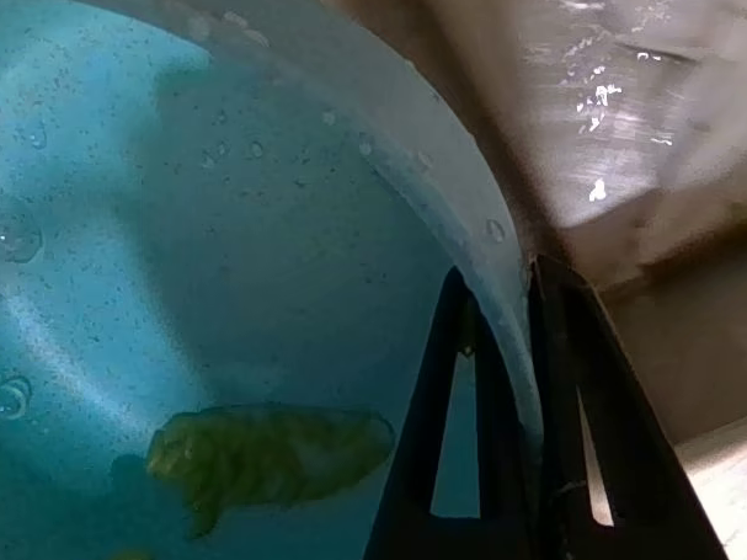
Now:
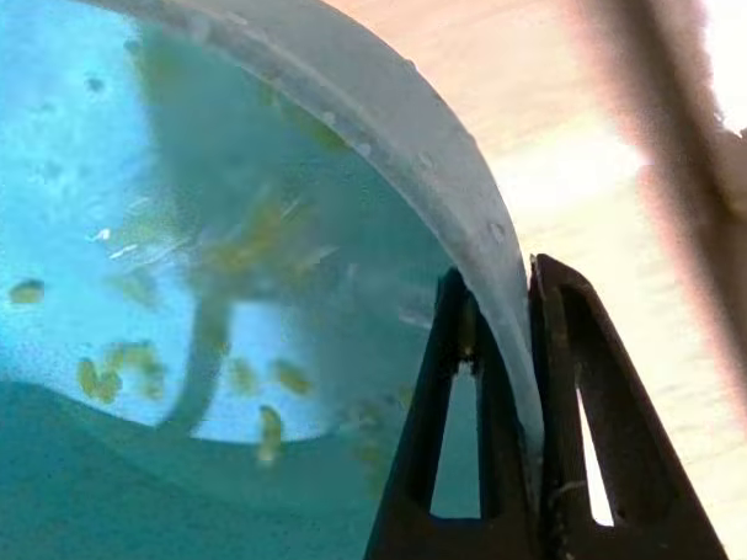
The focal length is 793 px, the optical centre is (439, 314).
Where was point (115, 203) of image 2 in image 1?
out of view
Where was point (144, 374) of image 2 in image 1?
out of view
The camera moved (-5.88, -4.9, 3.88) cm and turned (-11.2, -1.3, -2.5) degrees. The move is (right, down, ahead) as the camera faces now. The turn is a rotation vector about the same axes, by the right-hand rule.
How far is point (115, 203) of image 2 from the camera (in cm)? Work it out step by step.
Match in image 1: out of view, so can't triangulate
Estimated depth ≈ 14.6 cm
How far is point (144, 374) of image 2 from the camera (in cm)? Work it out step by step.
Match in image 1: out of view, so can't triangulate
Estimated depth ≈ 16.4 cm
